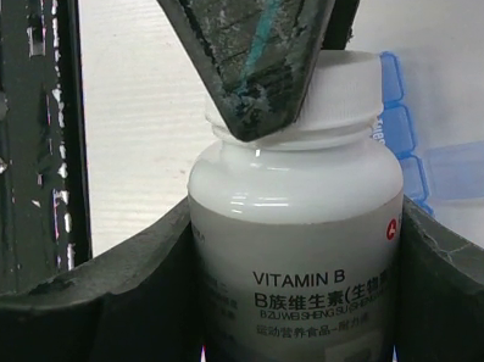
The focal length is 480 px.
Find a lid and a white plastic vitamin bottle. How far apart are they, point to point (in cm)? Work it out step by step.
Lid: at (345, 88), depth: about 9.1 cm
White plastic vitamin bottle: at (296, 207), depth: about 9.0 cm
Gap across the image: about 2.4 cm
Depth gap = 9.1 - 9.0 = 0.1 cm
Total distance = sqrt(gap across the image^2 + depth gap^2) = sqrt(2.4^2 + 0.1^2) = 2.4 cm
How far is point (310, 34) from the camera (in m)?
0.078
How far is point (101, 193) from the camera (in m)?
0.303
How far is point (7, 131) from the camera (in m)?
0.306
